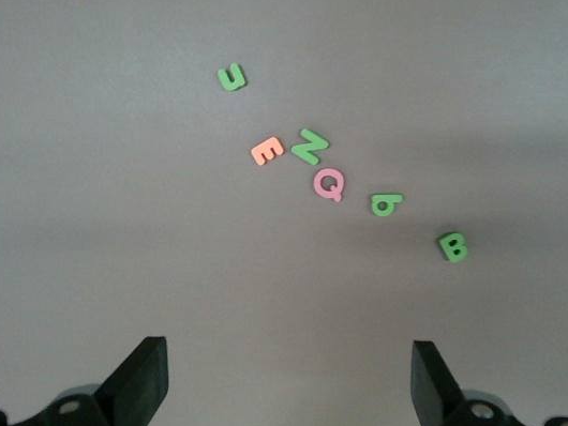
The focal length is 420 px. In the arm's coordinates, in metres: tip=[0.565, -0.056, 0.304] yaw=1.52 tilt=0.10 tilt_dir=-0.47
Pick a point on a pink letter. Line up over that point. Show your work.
Pink letter: at (332, 193)
Where the gripper would land: (318, 209)
Error right in the picture ≈ 0.016 m
Error up in the picture ≈ 0.019 m
Picture right, in the arm's axes = (cos(yaw), sin(yaw)) = (cos(1.52), sin(1.52)) = (0.051, 0.999)
Picture up, in the arm's axes = (-sin(yaw), cos(yaw)) = (-0.999, 0.051)
Move = error right · picture right + error up · picture up = 0.016 · (0.051, 0.999) + 0.019 · (-0.999, 0.051) = (-0.018, 0.017) m
New position = tip + move = (0.565, -0.056) + (-0.018, 0.017) = (0.547, -0.039) m
Length of the move = √((-0.018)² + 0.017²) = 0.025 m
Lined up before the move (within 0.02 m)? 0.025 ≥ 0.02, so no
